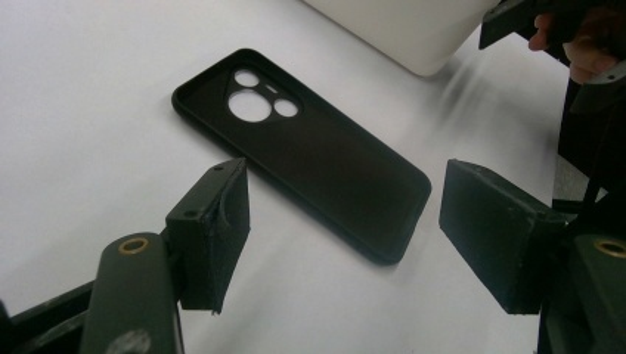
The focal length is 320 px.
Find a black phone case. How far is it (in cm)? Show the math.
Pixel: (322, 158)
Endpoints: (204, 72), (413, 228)
Size in pixels = sqrt((413 - 204)^2 + (228 - 72)^2) = 261 px
Real size ≈ 16.8 cm
Distance from the camera = focal length * real size / size in pixels = 320 * 16.8 / 261 = 20.6 cm
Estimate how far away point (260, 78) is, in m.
0.230
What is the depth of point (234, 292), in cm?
15.1
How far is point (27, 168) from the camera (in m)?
0.151
